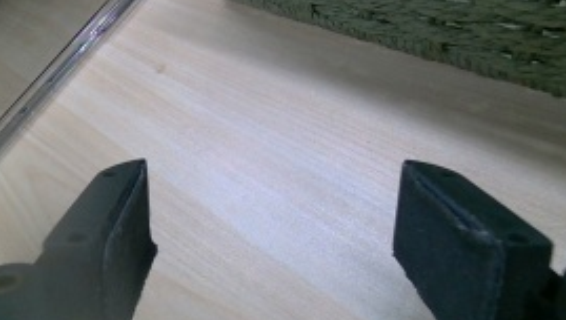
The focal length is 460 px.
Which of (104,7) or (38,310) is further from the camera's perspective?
(104,7)

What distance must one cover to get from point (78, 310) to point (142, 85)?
0.166 metres

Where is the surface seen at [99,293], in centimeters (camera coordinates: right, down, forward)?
(-2.8, 2.1, 6.8)

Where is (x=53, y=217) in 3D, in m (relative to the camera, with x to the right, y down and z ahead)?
(-0.102, 0.026, 0.193)

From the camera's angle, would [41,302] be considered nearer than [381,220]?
Yes

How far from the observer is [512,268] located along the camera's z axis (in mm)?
71

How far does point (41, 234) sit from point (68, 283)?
0.146m

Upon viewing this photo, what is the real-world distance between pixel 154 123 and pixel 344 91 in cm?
8.5

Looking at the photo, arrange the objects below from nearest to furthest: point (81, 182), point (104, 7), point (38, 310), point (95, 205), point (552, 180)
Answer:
point (38, 310)
point (95, 205)
point (552, 180)
point (81, 182)
point (104, 7)

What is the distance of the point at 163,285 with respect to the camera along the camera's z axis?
160mm

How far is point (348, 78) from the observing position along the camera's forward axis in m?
0.179

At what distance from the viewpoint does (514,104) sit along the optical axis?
6.02 inches

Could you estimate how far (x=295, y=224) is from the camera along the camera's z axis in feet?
0.512

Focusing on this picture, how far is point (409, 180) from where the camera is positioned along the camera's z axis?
0.097 metres

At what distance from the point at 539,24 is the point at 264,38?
0.108 meters

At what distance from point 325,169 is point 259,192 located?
25 mm

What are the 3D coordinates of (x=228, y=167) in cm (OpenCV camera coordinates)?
(-2.2, 0.3, 17.6)

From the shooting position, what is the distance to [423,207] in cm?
9.1

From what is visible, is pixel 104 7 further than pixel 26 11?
No

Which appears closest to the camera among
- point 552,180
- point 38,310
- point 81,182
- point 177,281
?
point 38,310

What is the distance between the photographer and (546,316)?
7.0 cm

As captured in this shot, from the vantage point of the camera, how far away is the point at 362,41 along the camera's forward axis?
0.609 feet

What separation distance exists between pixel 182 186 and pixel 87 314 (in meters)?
0.113
